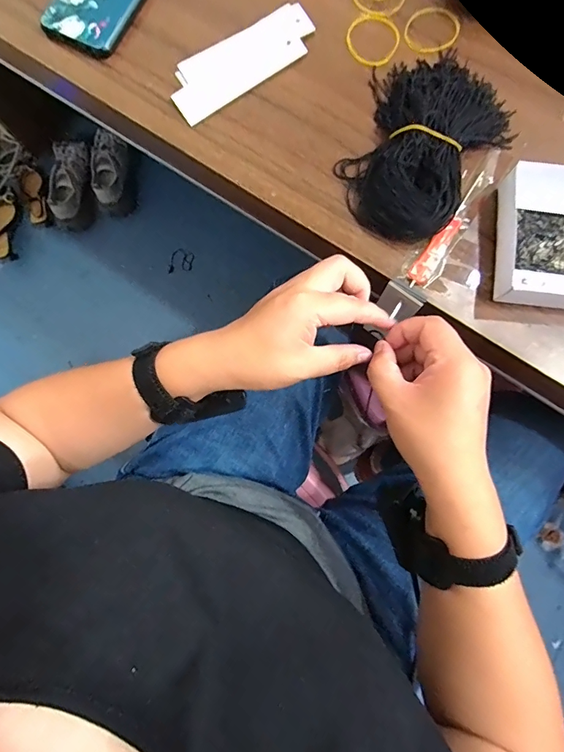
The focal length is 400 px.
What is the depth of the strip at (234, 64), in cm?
36.0
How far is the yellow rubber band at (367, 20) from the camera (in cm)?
36.6
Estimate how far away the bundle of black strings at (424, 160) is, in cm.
33.2
